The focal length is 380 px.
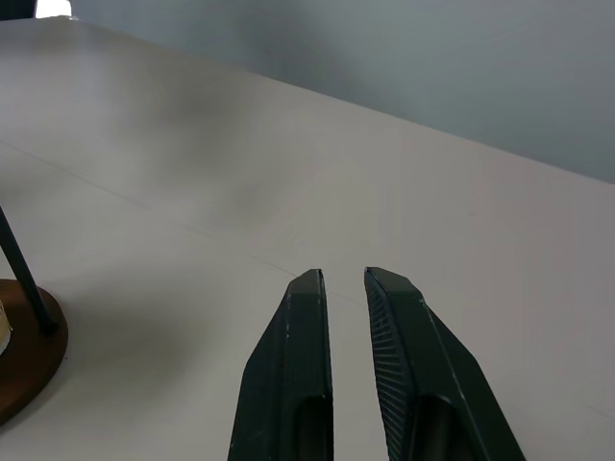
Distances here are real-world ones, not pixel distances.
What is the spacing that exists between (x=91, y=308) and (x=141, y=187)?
0.141 meters

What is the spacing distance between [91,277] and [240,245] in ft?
0.359

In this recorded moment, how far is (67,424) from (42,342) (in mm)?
49

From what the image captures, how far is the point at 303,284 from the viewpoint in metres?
0.082

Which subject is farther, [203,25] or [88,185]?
[203,25]

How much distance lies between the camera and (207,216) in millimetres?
331

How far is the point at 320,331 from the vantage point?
6.8 cm

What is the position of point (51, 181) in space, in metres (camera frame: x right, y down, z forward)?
(-0.227, -0.045, 0.339)

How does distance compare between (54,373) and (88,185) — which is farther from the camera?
(88,185)

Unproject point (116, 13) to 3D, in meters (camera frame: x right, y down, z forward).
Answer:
(-0.440, -0.514, 0.886)

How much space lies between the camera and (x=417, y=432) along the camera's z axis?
0.202ft

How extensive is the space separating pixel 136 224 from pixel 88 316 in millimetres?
94

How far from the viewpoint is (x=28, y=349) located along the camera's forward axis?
0.681 feet

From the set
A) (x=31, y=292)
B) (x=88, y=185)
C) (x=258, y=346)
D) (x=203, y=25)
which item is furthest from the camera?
(x=203, y=25)

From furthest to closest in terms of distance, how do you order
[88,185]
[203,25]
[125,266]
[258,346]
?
[203,25] > [88,185] > [125,266] > [258,346]

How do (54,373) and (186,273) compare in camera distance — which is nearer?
(54,373)

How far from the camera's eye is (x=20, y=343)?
209 mm

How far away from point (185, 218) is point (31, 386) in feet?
0.540

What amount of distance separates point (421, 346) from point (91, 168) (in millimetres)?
380

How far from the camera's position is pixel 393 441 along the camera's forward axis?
0.225 feet

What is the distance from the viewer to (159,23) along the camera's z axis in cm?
85.9

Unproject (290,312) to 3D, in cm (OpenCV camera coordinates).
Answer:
(-0.2, 1.6, 7.3)

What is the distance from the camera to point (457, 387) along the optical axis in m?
0.060
